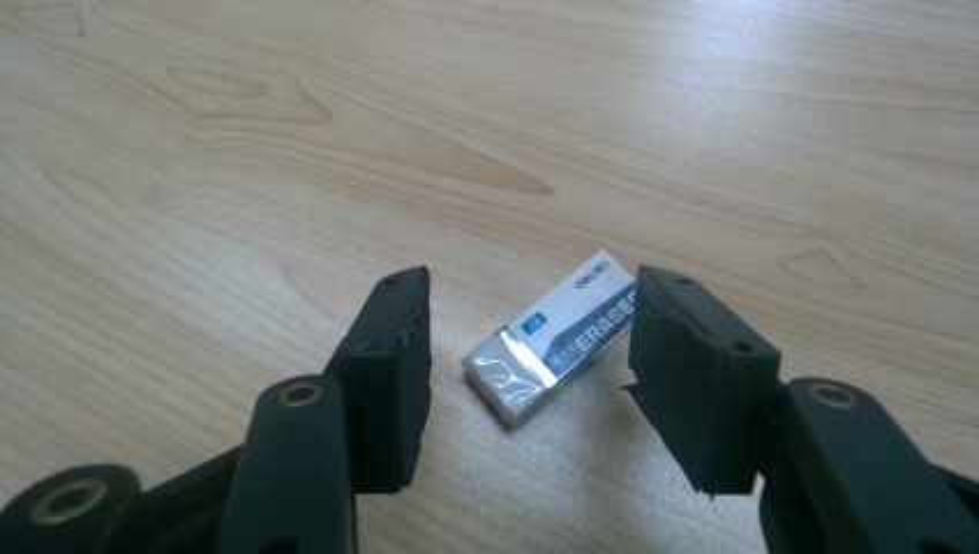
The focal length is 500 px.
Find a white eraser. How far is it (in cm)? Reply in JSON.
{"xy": [555, 347], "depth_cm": 11.0}
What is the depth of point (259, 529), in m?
0.048
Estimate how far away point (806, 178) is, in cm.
14.5
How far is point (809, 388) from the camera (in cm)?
6.5
